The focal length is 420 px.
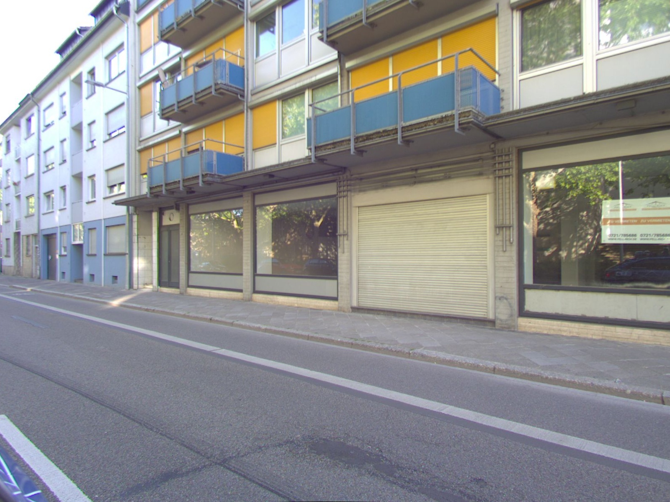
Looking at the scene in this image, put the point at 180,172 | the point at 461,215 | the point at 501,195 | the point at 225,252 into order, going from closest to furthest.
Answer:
the point at 501,195, the point at 461,215, the point at 180,172, the point at 225,252

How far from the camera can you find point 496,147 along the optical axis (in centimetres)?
805

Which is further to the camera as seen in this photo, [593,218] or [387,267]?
[593,218]

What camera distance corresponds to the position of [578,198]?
38.7ft

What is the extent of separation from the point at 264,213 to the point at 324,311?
13.9ft

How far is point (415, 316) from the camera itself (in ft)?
30.4

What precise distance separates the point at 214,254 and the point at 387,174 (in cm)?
931

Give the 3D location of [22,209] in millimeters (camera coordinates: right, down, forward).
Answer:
(-23971, -3080, 31784)

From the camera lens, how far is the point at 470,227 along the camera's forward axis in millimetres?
8531

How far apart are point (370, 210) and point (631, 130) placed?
525 cm

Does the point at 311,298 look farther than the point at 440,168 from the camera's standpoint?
Yes

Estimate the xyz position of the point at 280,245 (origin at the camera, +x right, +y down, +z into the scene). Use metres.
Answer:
(-2.51, -0.24, 19.26)

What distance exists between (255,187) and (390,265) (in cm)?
520

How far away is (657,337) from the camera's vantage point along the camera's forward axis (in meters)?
6.52

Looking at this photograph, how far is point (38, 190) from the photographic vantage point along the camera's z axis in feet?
95.4

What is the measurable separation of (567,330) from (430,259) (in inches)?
114

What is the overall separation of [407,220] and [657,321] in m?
4.76

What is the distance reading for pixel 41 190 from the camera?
2856 centimetres

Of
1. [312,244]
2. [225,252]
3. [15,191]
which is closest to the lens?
[225,252]

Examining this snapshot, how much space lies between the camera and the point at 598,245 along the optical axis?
45.1ft

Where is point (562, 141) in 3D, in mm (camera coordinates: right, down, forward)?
(3987, -1862, 7357)

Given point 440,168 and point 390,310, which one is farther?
point 390,310

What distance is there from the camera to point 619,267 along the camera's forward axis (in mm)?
17785
